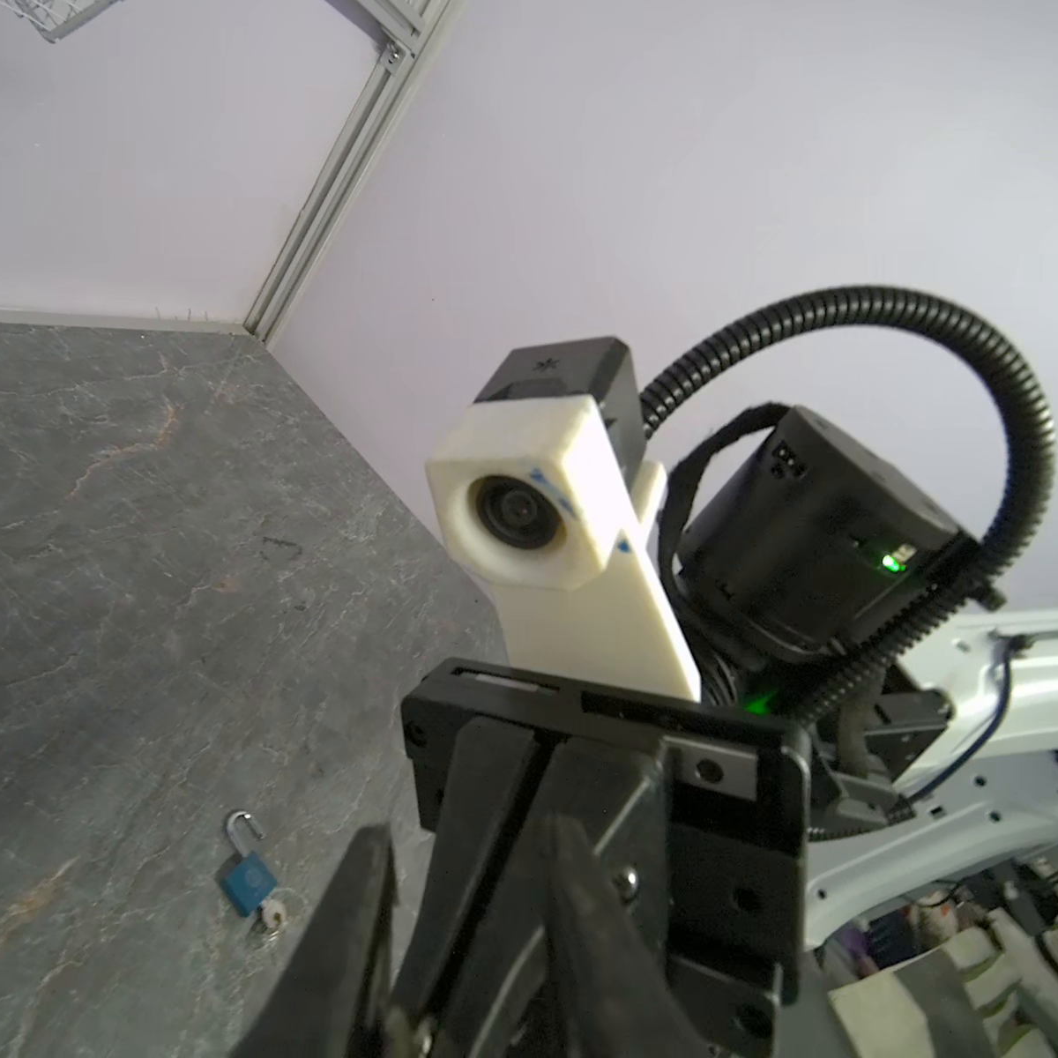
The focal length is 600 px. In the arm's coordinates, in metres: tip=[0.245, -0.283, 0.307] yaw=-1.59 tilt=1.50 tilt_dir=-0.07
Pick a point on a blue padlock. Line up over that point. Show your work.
Blue padlock: at (249, 883)
Going straight down, the gripper lands: below the image
Error right in the image ≈ 0.054 m
Error up in the image ≈ 0.140 m
Image right, in the arm's axes = (cos(yaw), sin(yaw)) = (cos(-1.59), sin(-1.59)) = (-0.019, -1.000)
Image up, in the arm's axes = (-sin(yaw), cos(yaw)) = (1.000, -0.019)
Move = error right · image right + error up · image up = 0.054 · (-0.019, -1.000) + 0.140 · (1.000, -0.019) = (0.139, -0.057) m
Target = tip + move = (0.245, -0.283) + (0.139, -0.057) = (0.384, -0.340) m
Distance to move = √(0.139² + (-0.057)²) = 0.150 m
Lined up before moving (within 0.02 m)? 0.150 ≥ 0.02, so no
